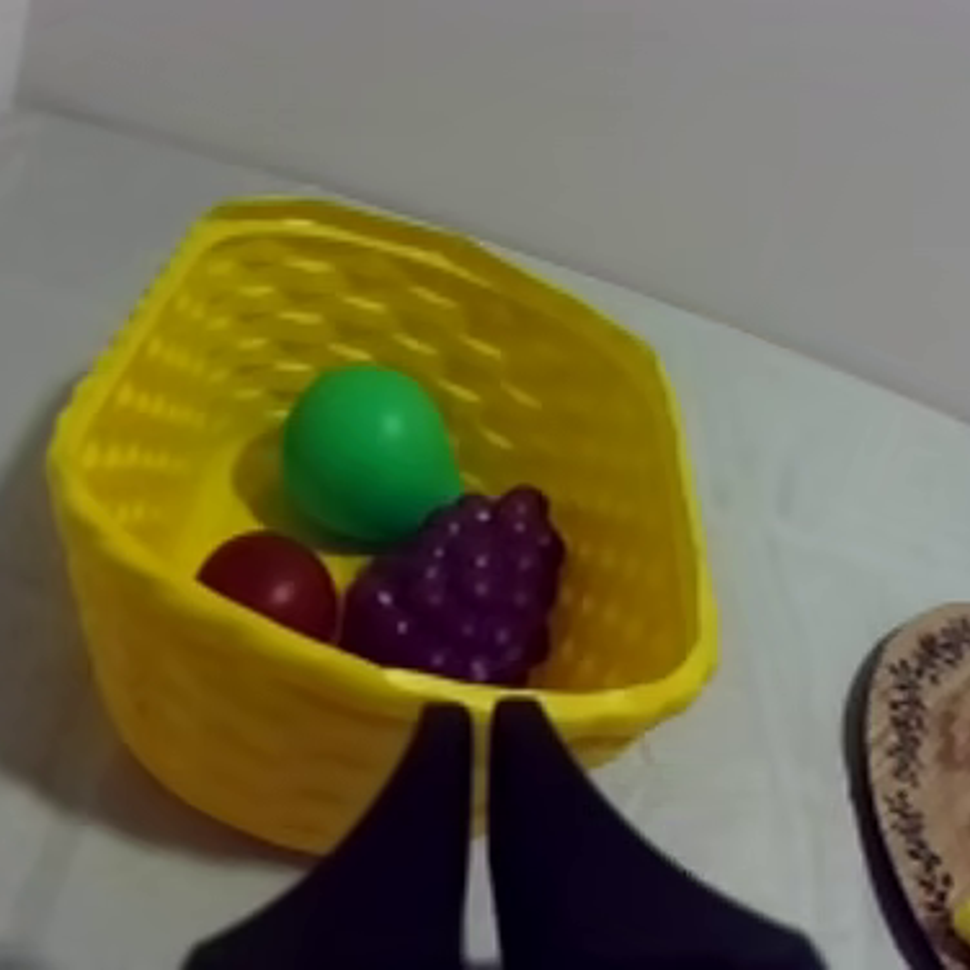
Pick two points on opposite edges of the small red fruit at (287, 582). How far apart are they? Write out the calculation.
Physical size ≈ 4.2 cm
Edges: (218, 548), (336, 607)
Size in the image = sqrt((336 - 218)^2 + (607 - 548)^2) = 132 px
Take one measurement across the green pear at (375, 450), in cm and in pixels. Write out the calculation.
Physical size ≈ 6.3 cm
Edges: (285, 481), (444, 428)
Size in the image = sqrt((444 - 285)^2 + (481 - 428)^2) = 168 px
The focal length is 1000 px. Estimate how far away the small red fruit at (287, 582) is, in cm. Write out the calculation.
Depth = focal length * physical size / size in the image = 1000 * 4.2 / 132 = 31.8 cm
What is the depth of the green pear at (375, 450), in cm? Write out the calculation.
Depth = focal length * physical size / size in the image = 1000 * 6.3 / 168 = 37.5 cm
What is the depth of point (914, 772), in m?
0.362
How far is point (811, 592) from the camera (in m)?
0.458
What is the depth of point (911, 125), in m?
0.562
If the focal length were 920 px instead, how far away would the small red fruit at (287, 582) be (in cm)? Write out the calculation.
Depth = focal length * physical size / size in the image = 920 * 4.2 / 132 = 29.3 cm
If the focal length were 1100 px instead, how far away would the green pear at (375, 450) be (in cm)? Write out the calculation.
Depth = focal length * physical size / size in the image = 1100 * 6.3 / 168 = 41.2 cm
